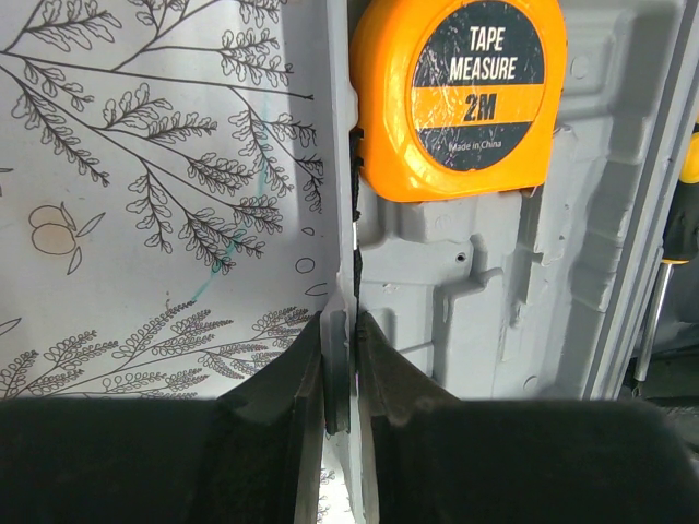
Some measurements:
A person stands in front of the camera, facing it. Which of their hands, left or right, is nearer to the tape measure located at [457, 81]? Left.
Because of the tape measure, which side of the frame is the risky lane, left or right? Right.
